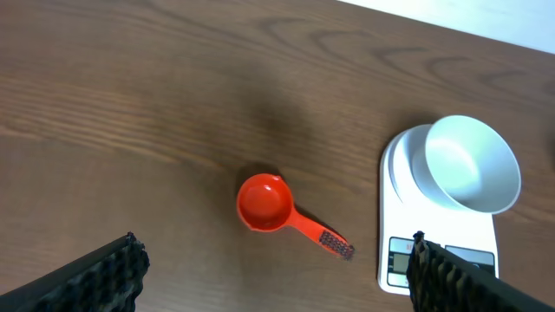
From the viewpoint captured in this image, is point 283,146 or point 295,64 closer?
point 283,146

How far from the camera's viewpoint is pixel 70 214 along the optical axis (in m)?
0.31

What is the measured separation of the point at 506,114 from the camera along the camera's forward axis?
1.559ft

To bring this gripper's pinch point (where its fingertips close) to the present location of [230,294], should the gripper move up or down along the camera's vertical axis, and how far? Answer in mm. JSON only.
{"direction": "down", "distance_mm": 117}

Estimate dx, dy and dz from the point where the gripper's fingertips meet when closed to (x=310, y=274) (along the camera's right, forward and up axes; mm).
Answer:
(36, 232, -104)

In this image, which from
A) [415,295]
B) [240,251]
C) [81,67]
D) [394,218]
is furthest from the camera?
[81,67]

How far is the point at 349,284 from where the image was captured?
0.33m

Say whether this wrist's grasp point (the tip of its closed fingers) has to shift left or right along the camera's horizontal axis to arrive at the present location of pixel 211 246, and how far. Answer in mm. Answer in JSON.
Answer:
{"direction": "left", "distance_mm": 78}

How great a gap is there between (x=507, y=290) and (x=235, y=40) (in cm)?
44.3

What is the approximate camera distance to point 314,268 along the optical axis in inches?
13.03

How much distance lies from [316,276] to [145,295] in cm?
18.7

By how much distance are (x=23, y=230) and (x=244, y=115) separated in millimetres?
277

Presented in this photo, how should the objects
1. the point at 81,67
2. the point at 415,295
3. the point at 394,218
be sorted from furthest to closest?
the point at 81,67 > the point at 394,218 > the point at 415,295

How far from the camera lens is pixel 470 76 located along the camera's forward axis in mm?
494

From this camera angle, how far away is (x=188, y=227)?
1.062ft

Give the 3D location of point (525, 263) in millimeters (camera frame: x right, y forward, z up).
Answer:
(333, 379, -146)

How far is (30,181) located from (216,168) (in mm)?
205

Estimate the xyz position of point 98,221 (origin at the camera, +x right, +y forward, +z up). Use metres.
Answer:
(-0.202, 0.310, -0.073)

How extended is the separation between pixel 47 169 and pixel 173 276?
0.19 m

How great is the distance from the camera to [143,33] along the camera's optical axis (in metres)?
0.41

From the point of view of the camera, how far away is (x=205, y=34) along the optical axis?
42.9 centimetres

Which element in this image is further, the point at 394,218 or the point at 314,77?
the point at 314,77

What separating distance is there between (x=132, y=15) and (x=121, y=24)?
0.077 feet

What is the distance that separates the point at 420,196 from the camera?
34.3cm

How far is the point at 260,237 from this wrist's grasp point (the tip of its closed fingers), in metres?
0.25

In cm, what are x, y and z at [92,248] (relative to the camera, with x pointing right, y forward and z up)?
(-20.2, 30.0, -9.9)

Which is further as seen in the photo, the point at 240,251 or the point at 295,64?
the point at 295,64
